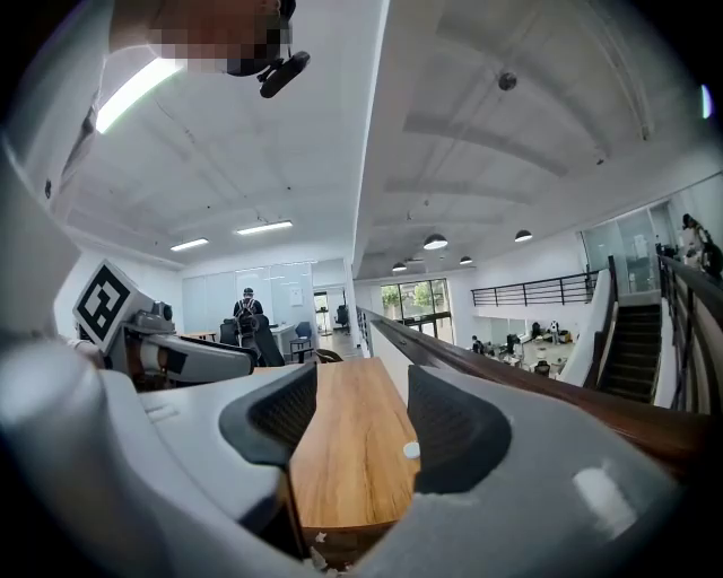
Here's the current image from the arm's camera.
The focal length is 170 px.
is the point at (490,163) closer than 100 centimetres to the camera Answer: No
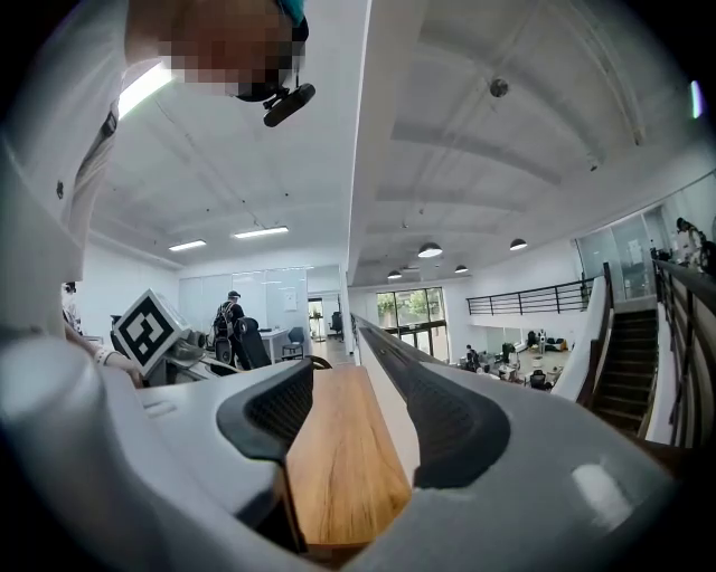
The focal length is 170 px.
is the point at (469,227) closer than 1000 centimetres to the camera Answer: Yes
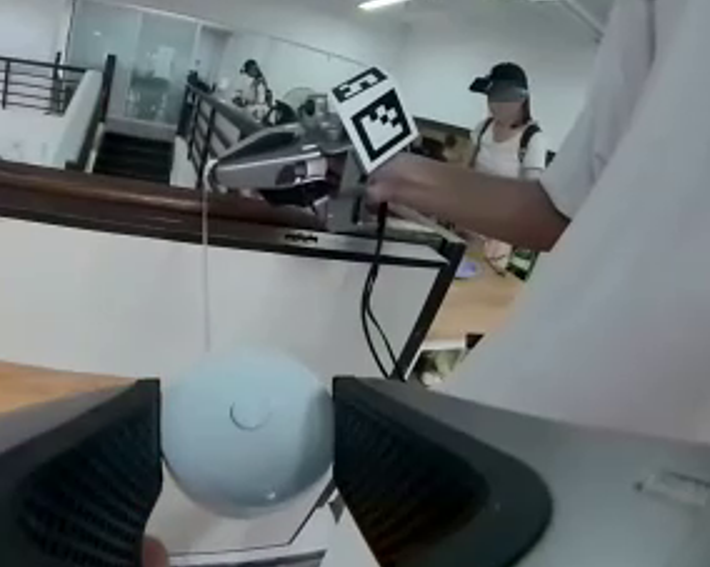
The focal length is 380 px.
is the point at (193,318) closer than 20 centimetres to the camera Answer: No
